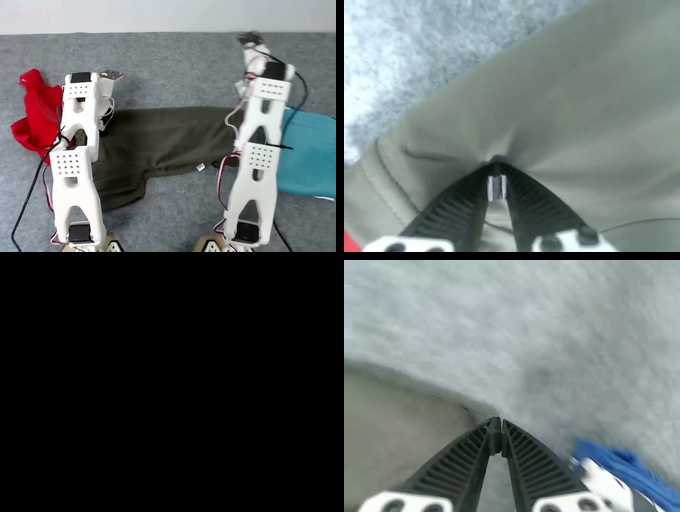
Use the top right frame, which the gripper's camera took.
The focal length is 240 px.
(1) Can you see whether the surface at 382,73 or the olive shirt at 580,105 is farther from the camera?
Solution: olive shirt at 580,105
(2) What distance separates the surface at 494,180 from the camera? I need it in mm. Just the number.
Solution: 136
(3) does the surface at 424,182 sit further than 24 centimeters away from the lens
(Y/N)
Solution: N.
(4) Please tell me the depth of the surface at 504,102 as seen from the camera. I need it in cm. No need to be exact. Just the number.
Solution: 12
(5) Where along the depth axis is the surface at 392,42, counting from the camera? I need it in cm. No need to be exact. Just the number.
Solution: 8
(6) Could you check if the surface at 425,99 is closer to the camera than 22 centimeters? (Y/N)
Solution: Y.
